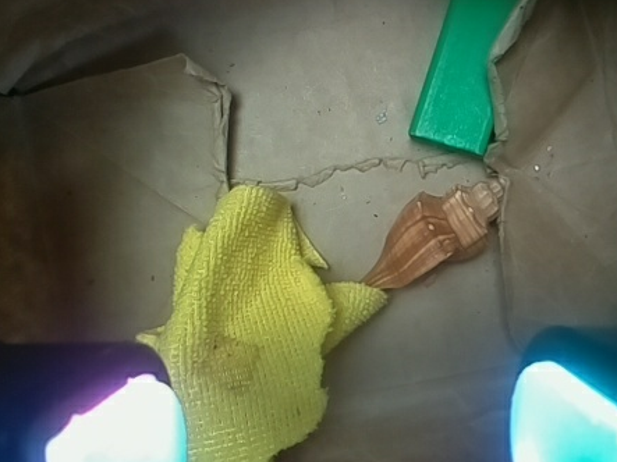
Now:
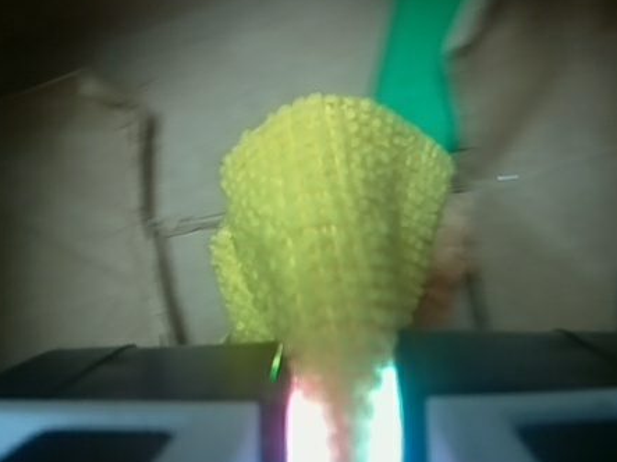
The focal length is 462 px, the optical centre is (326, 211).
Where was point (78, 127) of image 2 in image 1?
[177, 99]
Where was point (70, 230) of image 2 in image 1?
[165, 183]
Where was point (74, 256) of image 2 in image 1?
[167, 205]
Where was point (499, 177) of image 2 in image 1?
[529, 166]
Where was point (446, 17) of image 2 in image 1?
[493, 24]
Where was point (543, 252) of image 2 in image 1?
[563, 235]
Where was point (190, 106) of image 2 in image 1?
[268, 87]
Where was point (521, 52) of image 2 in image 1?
[559, 57]
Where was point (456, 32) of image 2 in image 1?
[498, 41]
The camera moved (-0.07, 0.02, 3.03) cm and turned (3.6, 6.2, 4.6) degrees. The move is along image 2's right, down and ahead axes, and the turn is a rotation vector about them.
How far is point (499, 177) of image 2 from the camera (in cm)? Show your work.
Same point in image 1: (529, 166)
Lens distortion: small
With the camera's turn undone = (529, 166) rotated by (-3.6, -6.2, -4.6) degrees = (468, 183)
Parallax in x = 468 - 499 = -31 px
Pixels from centre = 468 - 326 = 142 px
Depth = (focal length · move right - pixels from centre · move ahead) / parallax = (462 · (-0.07) - 142 · 3.03) / (-31) = (-32.34 - 430.26) / (-31) = -462.6 / (-31) = 14.9 cm
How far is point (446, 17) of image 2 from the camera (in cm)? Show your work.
Same point in image 1: (493, 24)
Lens distortion: small
With the camera's turn undone = (493, 24) rotated by (-3.6, -6.2, -4.6) degrees = (422, 52)
Parallax in y = 52 - 17 = 35 px
Pixels from centre = 52 - 211 = -159 px
Depth = (focal length · move down - pixels from centre · move ahead) / parallax = (462 · 0.02 - (-159) · 3.03) / 35 = (9.24 - (-481.77)) / 35 = 491.01 / 35 = 14.0 cm
